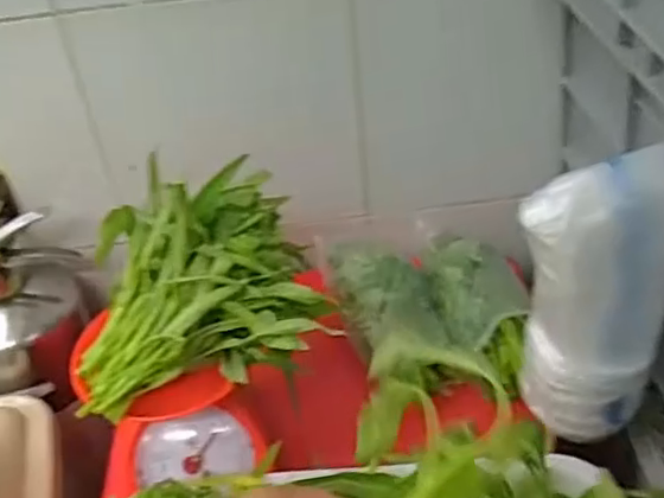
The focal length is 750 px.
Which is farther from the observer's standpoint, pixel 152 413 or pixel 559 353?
pixel 152 413

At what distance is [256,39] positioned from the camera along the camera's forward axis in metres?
0.785

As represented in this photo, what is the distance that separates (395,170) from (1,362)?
53.5cm

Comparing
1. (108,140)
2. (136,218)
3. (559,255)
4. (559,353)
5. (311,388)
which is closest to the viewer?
(559,255)

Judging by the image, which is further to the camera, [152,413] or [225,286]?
[152,413]

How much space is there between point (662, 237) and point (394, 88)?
18.39 inches

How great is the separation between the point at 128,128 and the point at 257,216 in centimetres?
21.6

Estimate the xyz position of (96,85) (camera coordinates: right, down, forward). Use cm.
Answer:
(-25.5, -17.6, 80.7)

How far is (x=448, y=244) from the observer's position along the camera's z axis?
85.7cm

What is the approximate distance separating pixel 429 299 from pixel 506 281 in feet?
0.325

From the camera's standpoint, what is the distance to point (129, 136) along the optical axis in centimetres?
82.3

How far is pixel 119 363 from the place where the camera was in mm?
623

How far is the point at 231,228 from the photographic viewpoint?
0.690 meters

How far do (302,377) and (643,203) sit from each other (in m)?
0.366

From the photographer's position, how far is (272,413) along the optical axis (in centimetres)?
75.1

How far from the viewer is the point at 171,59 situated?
2.540ft

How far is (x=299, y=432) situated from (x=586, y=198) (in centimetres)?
37.1

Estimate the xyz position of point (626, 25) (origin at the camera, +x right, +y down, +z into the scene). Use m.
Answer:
(0.217, -0.165, 0.559)

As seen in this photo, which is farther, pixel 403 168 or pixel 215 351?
pixel 403 168

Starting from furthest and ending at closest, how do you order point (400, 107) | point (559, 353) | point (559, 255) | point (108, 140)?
1. point (400, 107)
2. point (108, 140)
3. point (559, 353)
4. point (559, 255)

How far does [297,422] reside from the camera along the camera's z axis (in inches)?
29.10

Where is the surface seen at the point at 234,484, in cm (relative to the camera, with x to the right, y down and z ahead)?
(-7.8, 18.7, 59.5)

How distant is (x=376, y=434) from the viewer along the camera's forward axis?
40.7 cm
